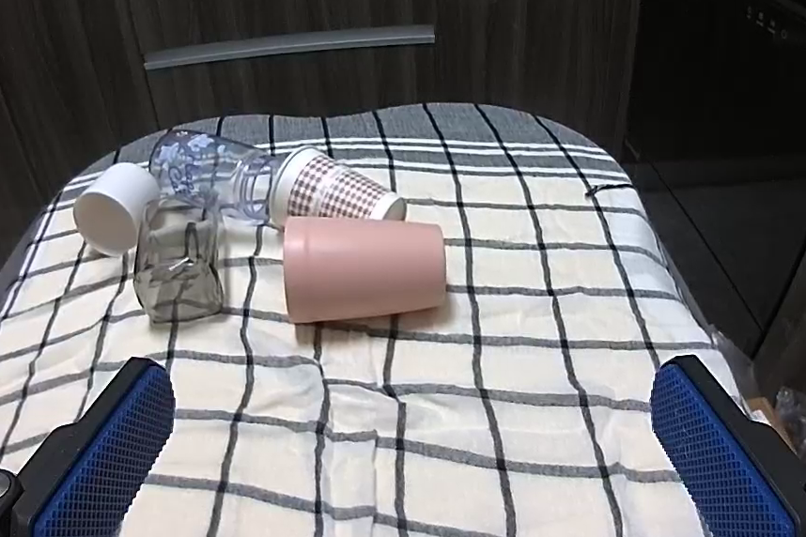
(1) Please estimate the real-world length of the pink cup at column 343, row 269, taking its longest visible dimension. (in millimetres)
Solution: My estimate is 104 millimetres.
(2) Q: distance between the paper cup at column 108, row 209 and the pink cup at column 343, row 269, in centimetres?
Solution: That's roughly 22.3 centimetres.
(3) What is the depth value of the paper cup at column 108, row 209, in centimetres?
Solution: Somewhere near 43.7 centimetres.
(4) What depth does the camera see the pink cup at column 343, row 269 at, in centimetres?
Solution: Approximately 36.8 centimetres.
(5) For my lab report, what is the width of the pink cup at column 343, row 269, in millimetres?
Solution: Roughly 65 millimetres.
